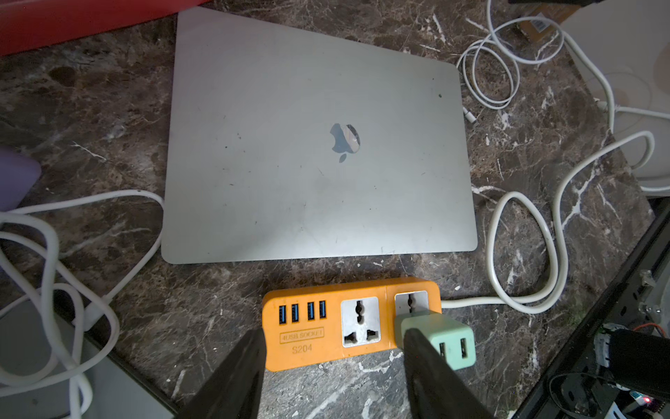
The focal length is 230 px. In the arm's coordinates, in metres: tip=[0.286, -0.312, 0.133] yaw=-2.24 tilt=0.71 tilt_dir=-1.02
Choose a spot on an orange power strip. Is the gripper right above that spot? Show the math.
Orange power strip: at (326, 294)
Going straight down, the gripper lands at: (298, 302)
Gap right in the picture: about 0.023 m
Gap up in the picture: about 0.004 m
Picture right, in the arm's axes = (cos(yaw), sin(yaw)) = (cos(-2.24), sin(-2.24)) = (-0.620, -0.784)
Picture up, in the arm's axes = (-sin(yaw), cos(yaw)) = (0.784, -0.620)
Move = gap right * picture right + gap up * picture up = 0.023 * (-0.620, -0.784) + 0.004 * (0.784, -0.620) = (-0.011, -0.021) m
Goal = tip + move = (0.286, -0.312) + (-0.011, -0.021) = (0.275, -0.333) m
Length of the move = sqrt((-0.011)^2 + (-0.021)^2) = 0.024 m
Lined up (within 0.02 m)? 0.024 >= 0.02, so no
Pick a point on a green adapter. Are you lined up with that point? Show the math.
Green adapter: at (446, 341)
Going straight down, the gripper lands at: (298, 302)
Gap right in the picture: about 0.096 m
Gap up in the picture: about -0.022 m
Picture right, in the arm's axes = (cos(yaw), sin(yaw)) = (cos(-2.24), sin(-2.24)) = (-0.620, -0.784)
Picture up, in the arm's axes = (-sin(yaw), cos(yaw)) = (0.784, -0.620)
Move = gap right * picture right + gap up * picture up = 0.096 * (-0.620, -0.784) + (-0.022) * (0.784, -0.620) = (-0.077, -0.062) m
Goal = tip + move = (0.286, -0.312) + (-0.077, -0.062) = (0.209, -0.374) m
Length of the move = sqrt((-0.077)^2 + (-0.062)^2) = 0.099 m
Lined up (within 0.02 m)? 0.099 >= 0.02, so no
